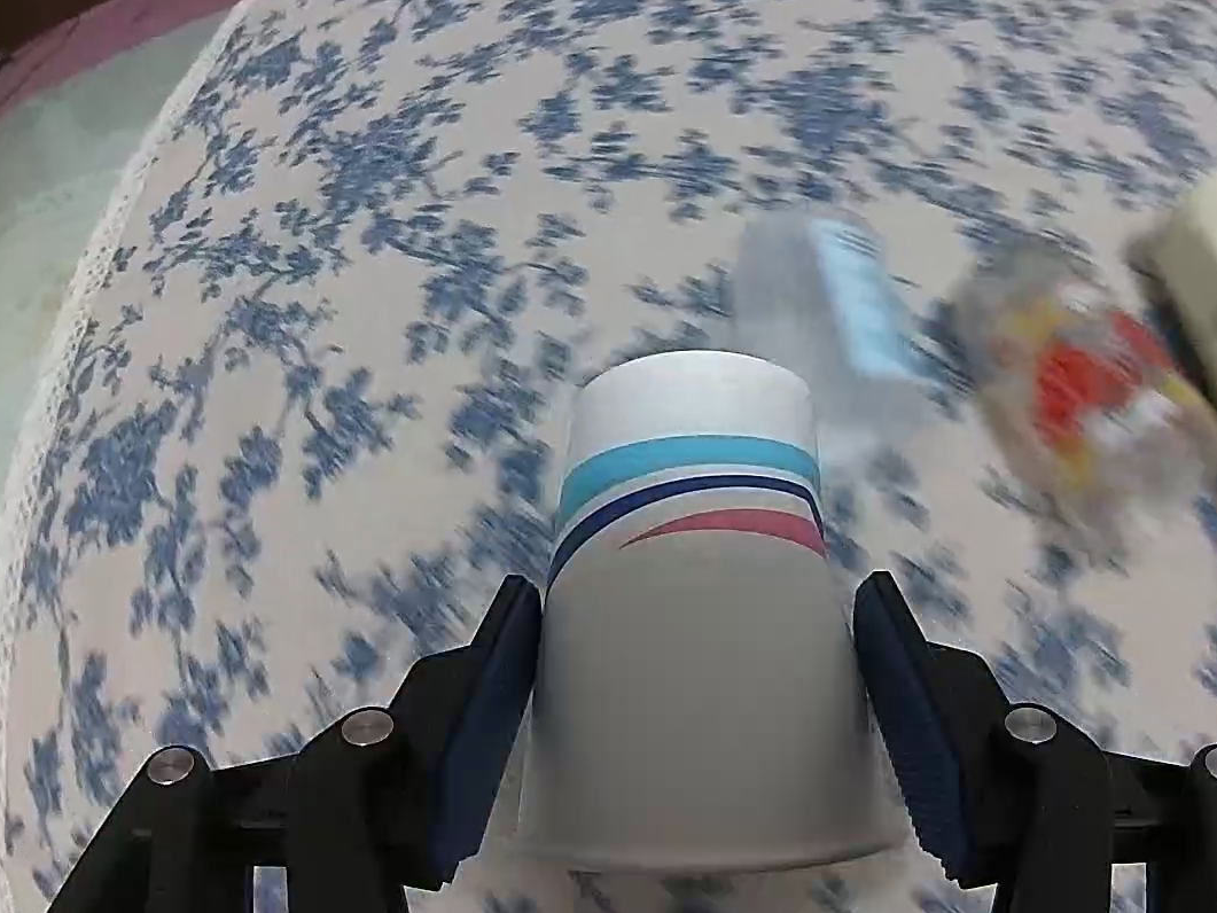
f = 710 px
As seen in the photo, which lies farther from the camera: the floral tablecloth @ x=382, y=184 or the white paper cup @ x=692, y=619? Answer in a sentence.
Between the floral tablecloth @ x=382, y=184 and the white paper cup @ x=692, y=619, the greater distance from the camera belongs to the floral tablecloth.

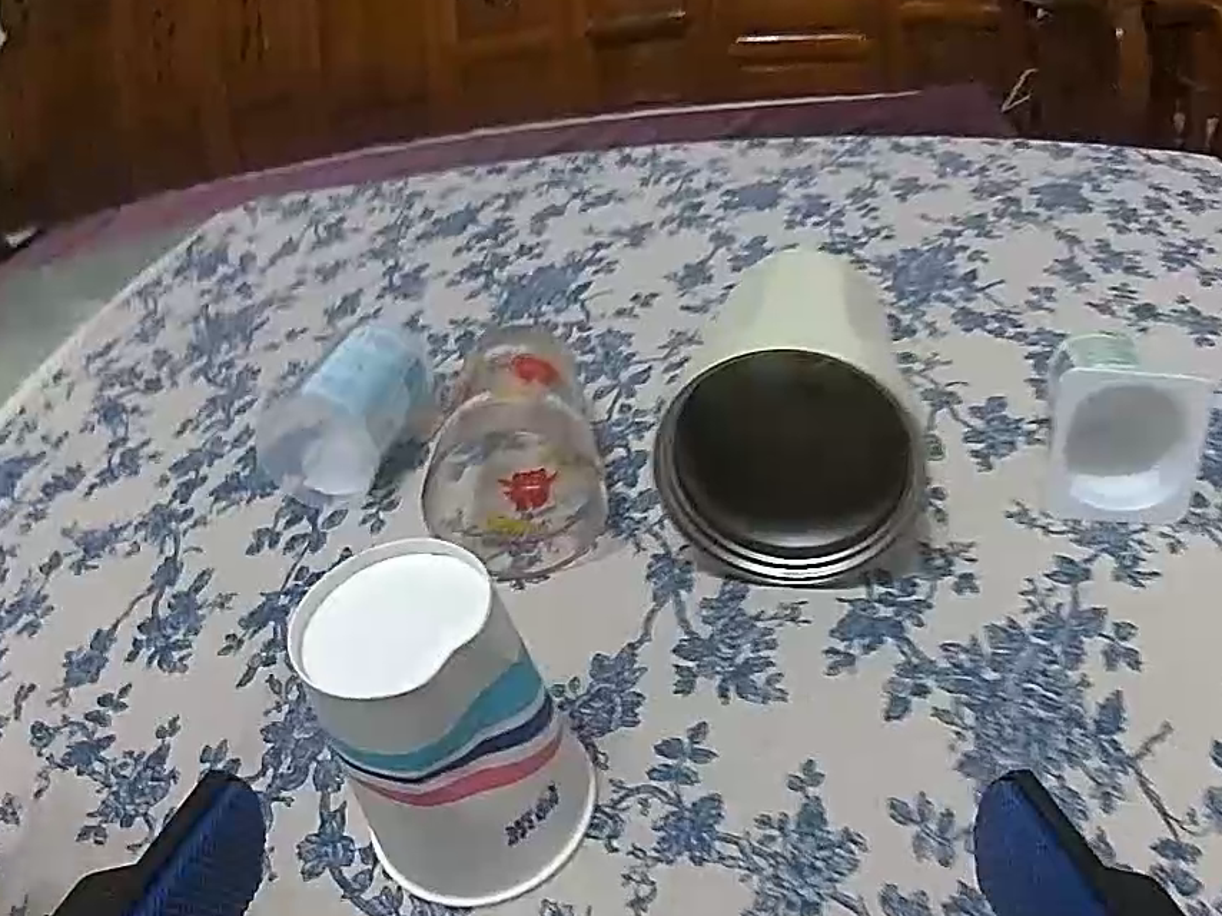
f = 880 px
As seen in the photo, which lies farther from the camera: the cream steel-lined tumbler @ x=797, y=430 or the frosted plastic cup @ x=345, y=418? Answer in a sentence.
Between the cream steel-lined tumbler @ x=797, y=430 and the frosted plastic cup @ x=345, y=418, the greater distance from the camera belongs to the frosted plastic cup.

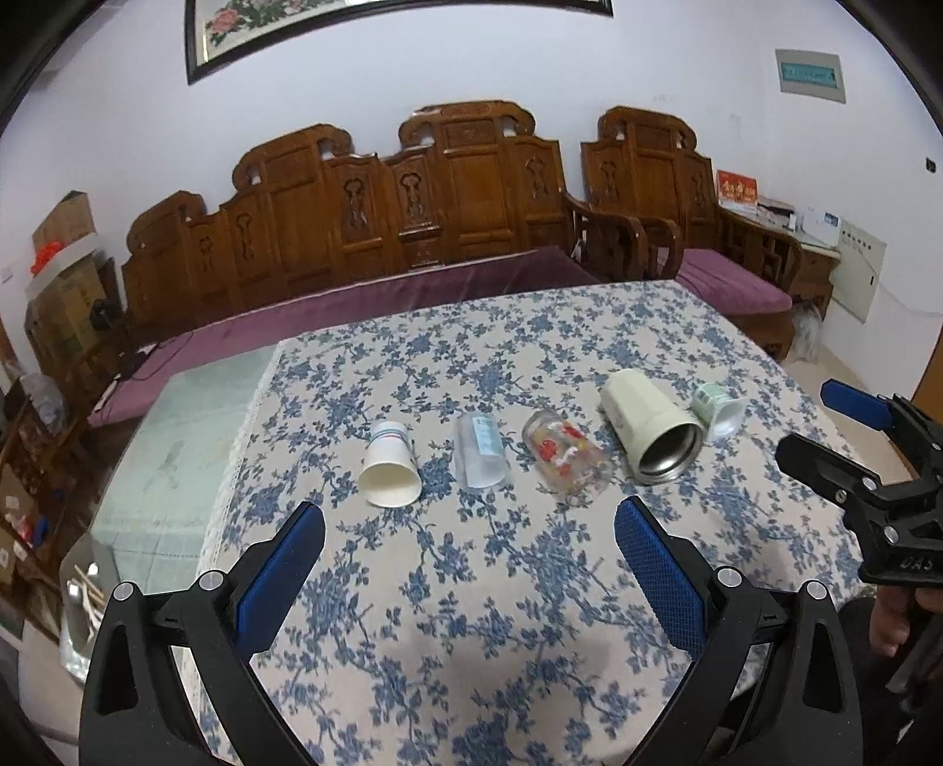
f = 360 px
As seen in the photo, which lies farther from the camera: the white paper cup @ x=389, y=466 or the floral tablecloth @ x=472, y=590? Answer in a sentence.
Between the white paper cup @ x=389, y=466 and the floral tablecloth @ x=472, y=590, the greater distance from the camera belongs to the white paper cup.

